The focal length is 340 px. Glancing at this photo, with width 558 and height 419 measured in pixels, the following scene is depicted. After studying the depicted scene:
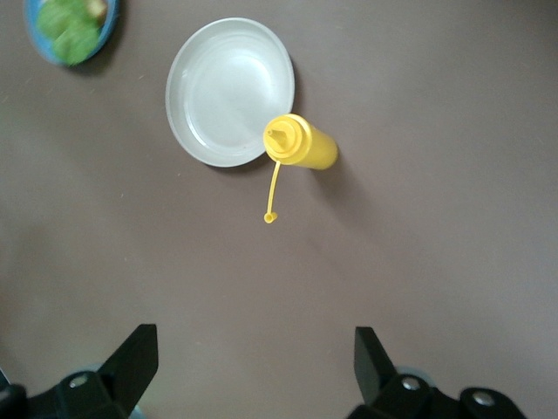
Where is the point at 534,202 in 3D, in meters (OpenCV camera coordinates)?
(0.276, -0.010, 0.365)

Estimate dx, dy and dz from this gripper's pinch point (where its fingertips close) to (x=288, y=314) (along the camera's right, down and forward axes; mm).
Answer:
(21, 88, 316)

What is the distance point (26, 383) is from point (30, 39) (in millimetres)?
690

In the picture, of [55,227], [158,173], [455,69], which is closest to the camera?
[455,69]

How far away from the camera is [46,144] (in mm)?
631

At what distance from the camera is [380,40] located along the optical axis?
0.408 meters

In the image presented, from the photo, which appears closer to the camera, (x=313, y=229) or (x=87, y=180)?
(x=313, y=229)

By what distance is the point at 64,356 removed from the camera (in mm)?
657

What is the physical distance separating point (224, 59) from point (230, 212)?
21.8 centimetres

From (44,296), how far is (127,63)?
1.575ft

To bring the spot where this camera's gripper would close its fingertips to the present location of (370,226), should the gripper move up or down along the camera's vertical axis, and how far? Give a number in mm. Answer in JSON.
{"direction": "up", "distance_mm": 40}

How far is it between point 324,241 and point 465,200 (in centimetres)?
17.6

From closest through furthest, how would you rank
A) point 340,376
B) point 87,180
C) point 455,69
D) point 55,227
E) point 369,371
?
1. point 369,371
2. point 455,69
3. point 340,376
4. point 87,180
5. point 55,227

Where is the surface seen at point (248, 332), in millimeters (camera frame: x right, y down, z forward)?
(-48, 181, 504)

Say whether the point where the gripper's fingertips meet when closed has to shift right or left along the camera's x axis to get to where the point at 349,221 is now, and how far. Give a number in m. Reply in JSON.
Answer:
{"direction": "right", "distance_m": 0.099}

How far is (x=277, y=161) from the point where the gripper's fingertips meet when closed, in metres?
0.189

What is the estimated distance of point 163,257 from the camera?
55.2 centimetres

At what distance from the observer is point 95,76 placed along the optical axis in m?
0.576

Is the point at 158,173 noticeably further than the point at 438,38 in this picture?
Yes

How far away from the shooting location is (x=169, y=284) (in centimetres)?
55.2

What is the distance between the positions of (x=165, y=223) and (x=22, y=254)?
1.216 ft

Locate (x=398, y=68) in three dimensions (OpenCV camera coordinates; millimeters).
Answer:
(141, -171, 403)

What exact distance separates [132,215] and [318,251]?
0.325 m

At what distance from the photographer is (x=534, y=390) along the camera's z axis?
14.90 inches

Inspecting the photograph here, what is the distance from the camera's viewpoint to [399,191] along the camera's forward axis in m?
0.413

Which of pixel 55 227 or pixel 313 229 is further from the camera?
pixel 55 227

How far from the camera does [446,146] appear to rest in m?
0.391
